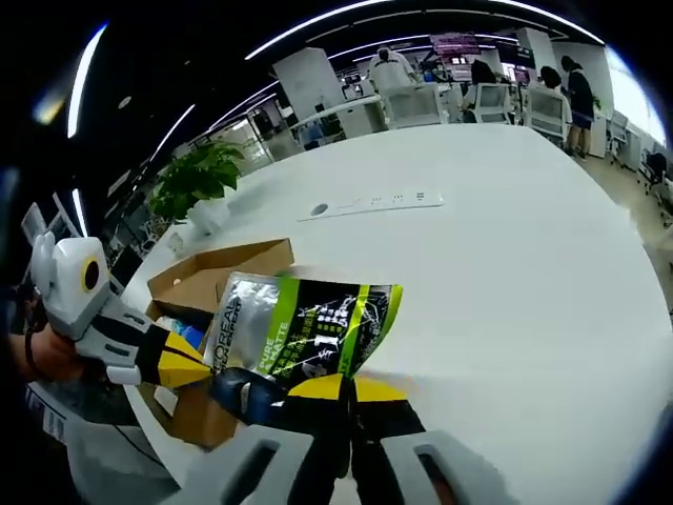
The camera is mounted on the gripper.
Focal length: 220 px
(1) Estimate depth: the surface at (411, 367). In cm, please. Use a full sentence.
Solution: The surface at (411, 367) is at a depth of 19.3 centimetres.
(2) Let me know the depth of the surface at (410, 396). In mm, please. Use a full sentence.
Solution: The z-distance from the camera to the surface at (410, 396) is 175 millimetres.
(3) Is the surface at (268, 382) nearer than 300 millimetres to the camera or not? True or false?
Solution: true
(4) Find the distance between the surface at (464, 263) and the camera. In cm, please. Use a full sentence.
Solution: The distance from the camera to the surface at (464, 263) is 24.9 centimetres.
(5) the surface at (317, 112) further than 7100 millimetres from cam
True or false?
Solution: false
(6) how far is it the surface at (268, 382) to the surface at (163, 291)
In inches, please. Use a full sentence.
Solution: The Euclidean distance from the surface at (268, 382) to the surface at (163, 291) measures 16.0 inches.
